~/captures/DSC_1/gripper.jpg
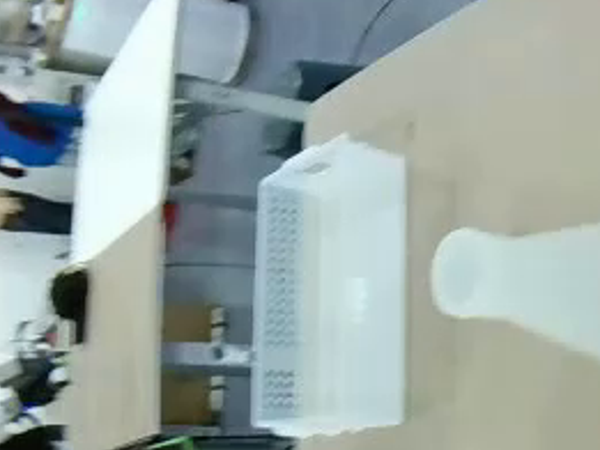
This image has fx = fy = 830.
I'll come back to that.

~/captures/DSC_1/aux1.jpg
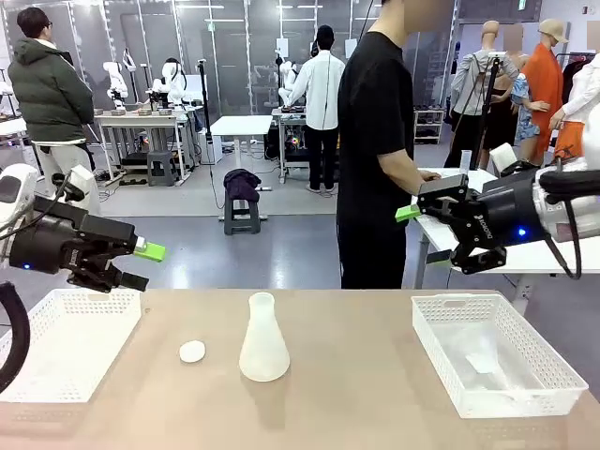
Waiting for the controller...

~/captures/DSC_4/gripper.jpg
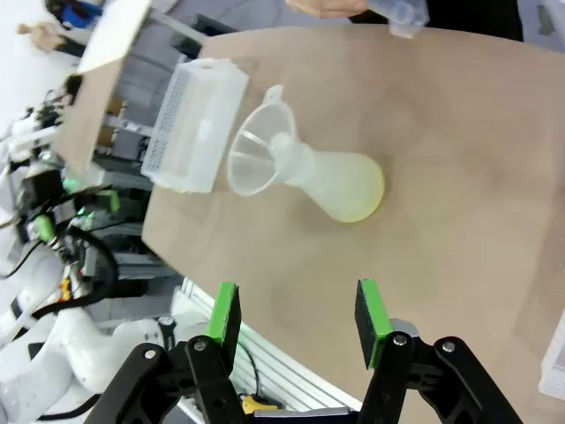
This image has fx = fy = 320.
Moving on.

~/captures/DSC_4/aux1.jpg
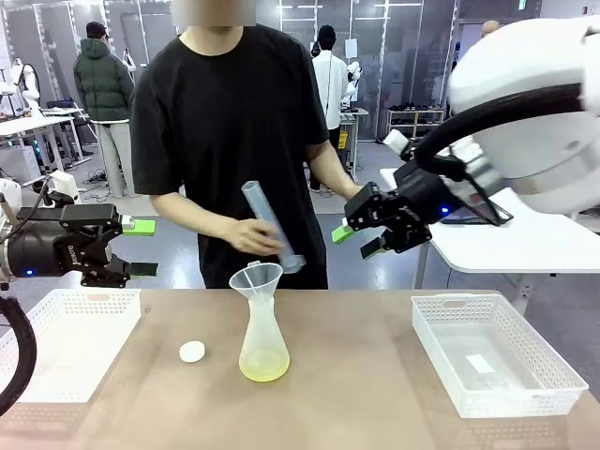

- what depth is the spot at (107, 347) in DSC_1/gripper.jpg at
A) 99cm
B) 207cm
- B) 207cm
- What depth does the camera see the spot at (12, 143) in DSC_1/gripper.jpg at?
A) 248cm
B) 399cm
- B) 399cm
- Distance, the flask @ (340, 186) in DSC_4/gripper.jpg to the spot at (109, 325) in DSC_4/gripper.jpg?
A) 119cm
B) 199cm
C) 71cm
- B) 199cm
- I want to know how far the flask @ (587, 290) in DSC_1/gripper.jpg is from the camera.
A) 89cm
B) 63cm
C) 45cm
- C) 45cm
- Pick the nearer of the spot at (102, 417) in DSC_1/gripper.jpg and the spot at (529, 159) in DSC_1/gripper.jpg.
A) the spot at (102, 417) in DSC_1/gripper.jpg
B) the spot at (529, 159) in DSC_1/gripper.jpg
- B) the spot at (529, 159) in DSC_1/gripper.jpg
